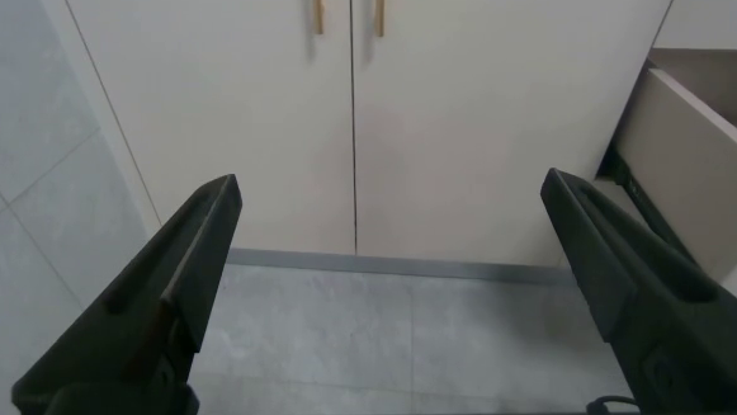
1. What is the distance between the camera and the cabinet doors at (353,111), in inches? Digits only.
26.0
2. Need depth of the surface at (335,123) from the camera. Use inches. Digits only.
26.7
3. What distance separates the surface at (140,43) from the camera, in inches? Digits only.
23.5
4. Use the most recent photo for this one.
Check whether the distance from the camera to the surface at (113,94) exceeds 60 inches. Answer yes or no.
no
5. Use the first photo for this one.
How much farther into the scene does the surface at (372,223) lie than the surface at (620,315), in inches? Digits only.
29.2
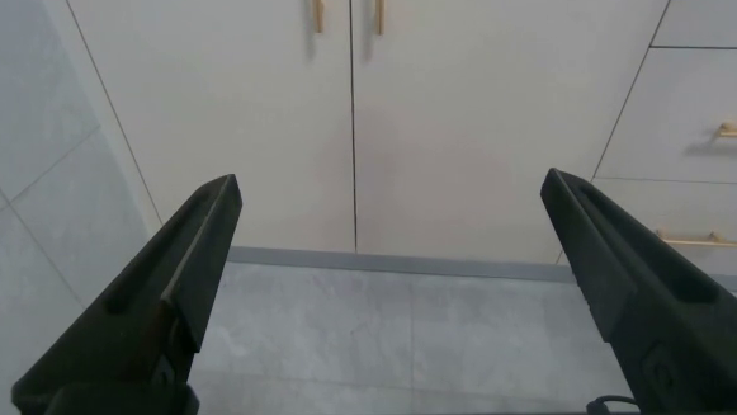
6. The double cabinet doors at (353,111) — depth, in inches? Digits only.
26.1
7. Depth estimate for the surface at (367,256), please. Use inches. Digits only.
37.7
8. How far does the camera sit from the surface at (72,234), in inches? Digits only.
25.4
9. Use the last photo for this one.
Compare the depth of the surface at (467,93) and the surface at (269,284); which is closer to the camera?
surface at (467,93)
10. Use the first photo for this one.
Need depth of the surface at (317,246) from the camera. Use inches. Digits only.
34.8
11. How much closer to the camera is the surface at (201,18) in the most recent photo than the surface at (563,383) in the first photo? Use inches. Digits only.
9.3
